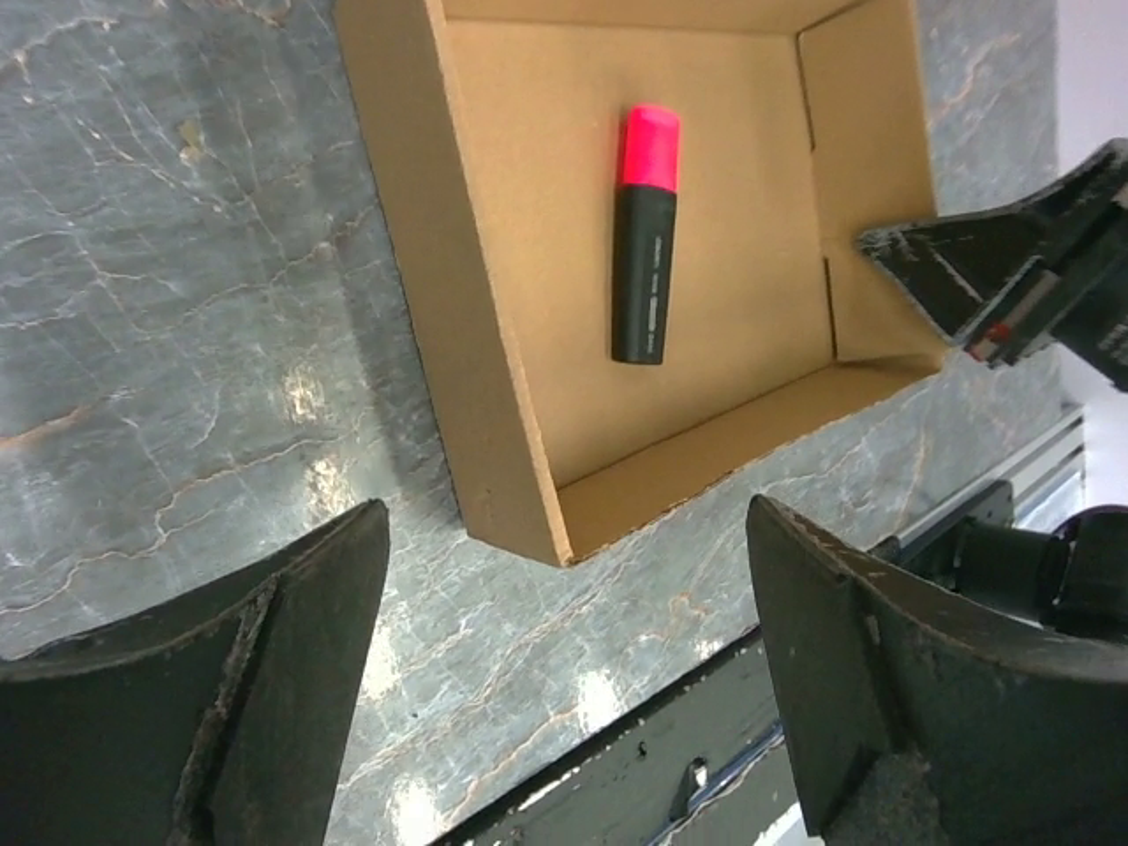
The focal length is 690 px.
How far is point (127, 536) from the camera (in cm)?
19.1
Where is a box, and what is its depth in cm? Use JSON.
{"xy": [490, 101], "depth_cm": 25.0}
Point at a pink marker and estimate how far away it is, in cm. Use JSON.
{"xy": [647, 175], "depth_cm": 27.9}
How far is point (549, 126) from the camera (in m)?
0.27
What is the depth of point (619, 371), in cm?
29.8
